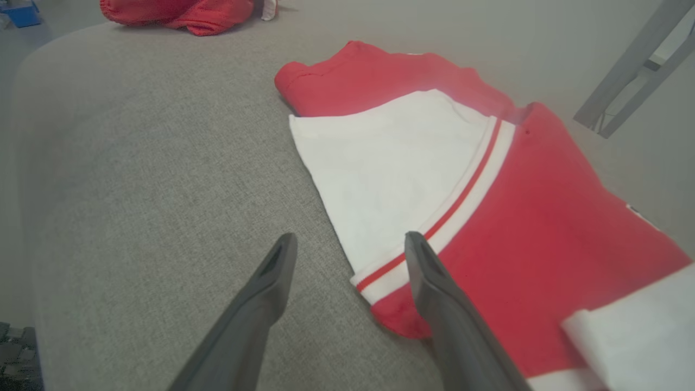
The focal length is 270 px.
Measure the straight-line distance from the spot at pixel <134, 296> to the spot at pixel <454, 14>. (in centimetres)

My estimate is 71.3 cm.

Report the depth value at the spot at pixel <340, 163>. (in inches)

6.7 in, roughly.

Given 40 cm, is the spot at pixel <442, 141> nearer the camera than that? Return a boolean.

True

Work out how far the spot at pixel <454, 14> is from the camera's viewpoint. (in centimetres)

57.0 cm, roughly.

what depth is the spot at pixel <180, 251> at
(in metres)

Roughly 0.139 m from the viewpoint.

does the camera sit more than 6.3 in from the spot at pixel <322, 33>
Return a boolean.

True

